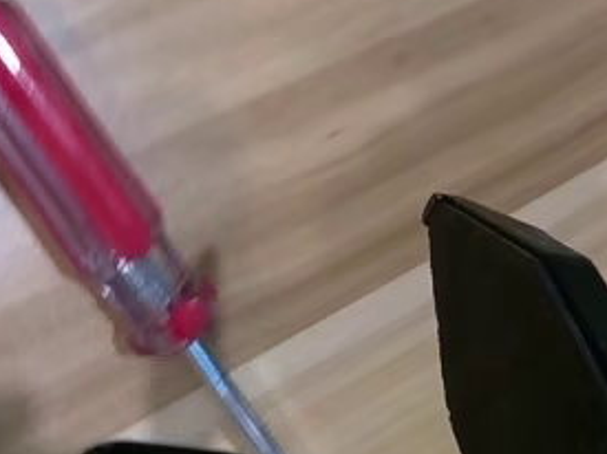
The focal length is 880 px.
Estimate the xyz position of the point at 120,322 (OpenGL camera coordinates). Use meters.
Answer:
(-0.041, -0.021, -0.192)

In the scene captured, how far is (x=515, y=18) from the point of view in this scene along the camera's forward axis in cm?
24.3

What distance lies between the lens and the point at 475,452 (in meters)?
0.113

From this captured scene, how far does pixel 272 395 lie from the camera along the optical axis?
8.23 inches

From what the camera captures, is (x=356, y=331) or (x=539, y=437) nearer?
(x=539, y=437)

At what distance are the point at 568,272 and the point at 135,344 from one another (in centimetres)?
11.4

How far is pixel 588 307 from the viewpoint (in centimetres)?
9.9

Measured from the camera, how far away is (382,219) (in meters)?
0.223

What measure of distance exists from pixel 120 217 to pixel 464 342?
8.9 centimetres

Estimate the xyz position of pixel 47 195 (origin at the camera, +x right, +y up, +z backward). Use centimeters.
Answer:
(-5.5, 0.7, -18.0)

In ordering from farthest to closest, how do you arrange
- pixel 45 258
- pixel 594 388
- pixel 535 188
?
pixel 535 188
pixel 45 258
pixel 594 388

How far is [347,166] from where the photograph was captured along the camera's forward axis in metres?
0.219

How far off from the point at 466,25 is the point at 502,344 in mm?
145

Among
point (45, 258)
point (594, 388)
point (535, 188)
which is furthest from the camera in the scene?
point (535, 188)

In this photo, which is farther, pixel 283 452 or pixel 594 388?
pixel 283 452

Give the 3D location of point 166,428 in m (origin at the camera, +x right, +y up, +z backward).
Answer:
(-0.031, -0.045, -0.198)

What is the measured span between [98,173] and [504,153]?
112mm

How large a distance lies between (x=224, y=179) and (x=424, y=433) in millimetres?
80

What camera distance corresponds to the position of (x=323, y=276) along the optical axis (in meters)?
0.215

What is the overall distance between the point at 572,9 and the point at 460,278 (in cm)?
15.6

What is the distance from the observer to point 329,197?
21.7 centimetres

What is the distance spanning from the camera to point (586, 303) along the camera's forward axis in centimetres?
10.0
